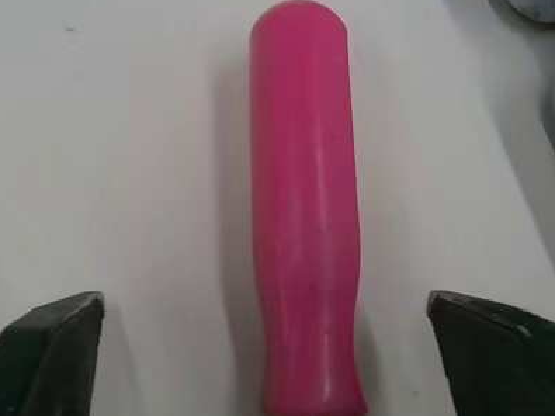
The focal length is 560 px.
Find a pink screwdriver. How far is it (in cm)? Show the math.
Position in the image: (301, 122)
Opposite edges: (260, 298), (355, 294)
Span in pixels = sqrt((355 - 260)**2 + (298 - 294)**2) = 95 px
Actual span ~ 1.7 cm
Distance = focal length * actual span / span in pixels = 560 * 1.7 / 95 = 10.0 cm
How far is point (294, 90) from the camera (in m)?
0.107
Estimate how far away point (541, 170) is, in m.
0.127
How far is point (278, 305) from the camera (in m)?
0.100
